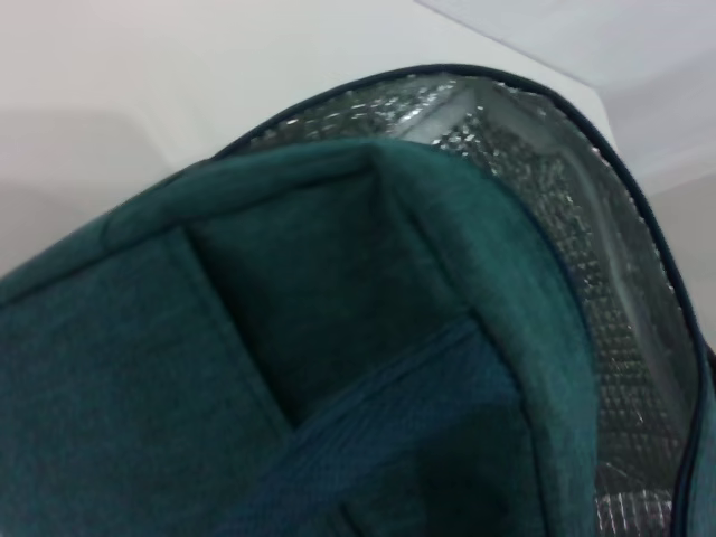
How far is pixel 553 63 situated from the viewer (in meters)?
0.75

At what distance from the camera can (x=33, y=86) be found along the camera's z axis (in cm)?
30.7

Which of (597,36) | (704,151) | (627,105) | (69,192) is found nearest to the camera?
(69,192)

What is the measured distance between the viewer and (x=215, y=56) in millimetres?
398

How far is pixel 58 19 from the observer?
1.073ft

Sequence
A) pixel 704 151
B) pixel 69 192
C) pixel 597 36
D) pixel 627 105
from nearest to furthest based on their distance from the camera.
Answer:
pixel 69 192 → pixel 597 36 → pixel 627 105 → pixel 704 151

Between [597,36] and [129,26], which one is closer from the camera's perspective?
[129,26]

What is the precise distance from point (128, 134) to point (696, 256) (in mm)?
1437

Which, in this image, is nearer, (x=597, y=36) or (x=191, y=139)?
(x=191, y=139)

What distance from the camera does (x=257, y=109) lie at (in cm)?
41.1

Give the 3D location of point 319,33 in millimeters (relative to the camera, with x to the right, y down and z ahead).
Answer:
(-22, -168, 481)

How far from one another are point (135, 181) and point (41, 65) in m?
0.07

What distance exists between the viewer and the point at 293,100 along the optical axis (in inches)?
17.28

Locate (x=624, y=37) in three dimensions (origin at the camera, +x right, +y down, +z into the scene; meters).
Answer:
(0.287, -0.245, 0.721)

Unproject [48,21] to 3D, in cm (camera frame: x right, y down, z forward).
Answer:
(-14.2, -11.7, 32.3)

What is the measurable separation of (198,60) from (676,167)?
115.6 centimetres

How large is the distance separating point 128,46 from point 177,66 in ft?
0.10

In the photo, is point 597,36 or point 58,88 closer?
point 58,88

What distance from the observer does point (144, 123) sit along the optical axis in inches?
13.66

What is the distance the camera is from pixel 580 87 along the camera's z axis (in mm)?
830

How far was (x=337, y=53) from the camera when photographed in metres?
0.49

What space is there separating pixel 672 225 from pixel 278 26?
1296 millimetres

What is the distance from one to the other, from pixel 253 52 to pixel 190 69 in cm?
5.7
